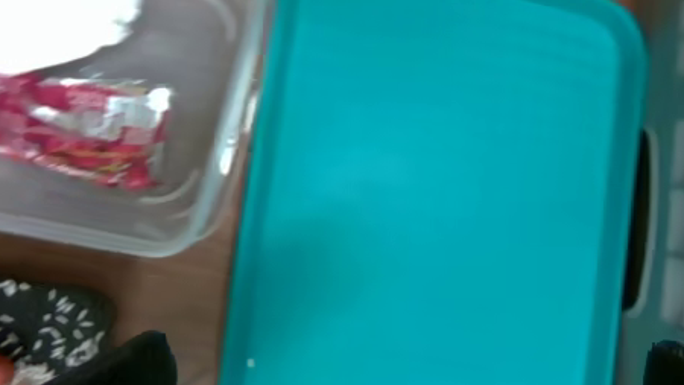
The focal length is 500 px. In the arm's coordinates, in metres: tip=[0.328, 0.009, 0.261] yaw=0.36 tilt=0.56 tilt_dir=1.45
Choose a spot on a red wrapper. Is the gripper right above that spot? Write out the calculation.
Red wrapper: pixel (76, 127)
Going straight down, the gripper lands at: (302, 243)
Gap right in the image ≈ -0.138 m
Gap up in the image ≈ 0.074 m
Image right, in the arm's axes = (cos(yaw), sin(yaw)) = (cos(0.36), sin(0.36)) = (0.936, 0.352)
Image up, in the arm's axes = (-sin(yaw), cos(yaw)) = (-0.352, 0.936)
Move = gap right × image right + gap up × image up = -0.138 × (0.936, 0.352) + 0.074 × (-0.352, 0.936) = (-0.155, 0.021) m
Goal = tip + move = (0.328, 0.009) + (-0.155, 0.021) = (0.173, 0.030) m
Distance to move = √((-0.155)² + 0.021²) = 0.156 m
Lined up (within 0.02 m)? 0.156 ≥ 0.02, so no
